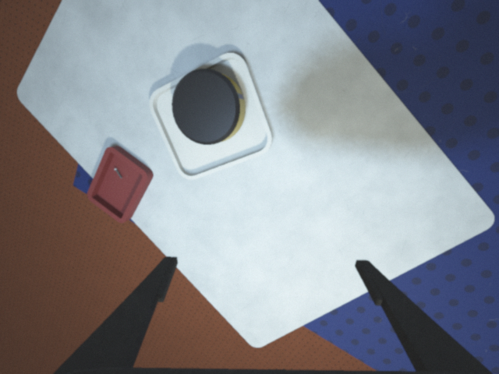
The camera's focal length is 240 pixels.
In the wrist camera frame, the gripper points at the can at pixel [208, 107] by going up.
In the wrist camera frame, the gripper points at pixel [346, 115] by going up.
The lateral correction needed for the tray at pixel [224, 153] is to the left.
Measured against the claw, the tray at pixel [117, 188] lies left.
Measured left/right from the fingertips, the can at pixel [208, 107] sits 5.5 centimetres to the left.
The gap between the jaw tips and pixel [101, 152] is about 35.8 centimetres.
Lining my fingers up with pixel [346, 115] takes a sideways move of 10.5 centimetres to the right.
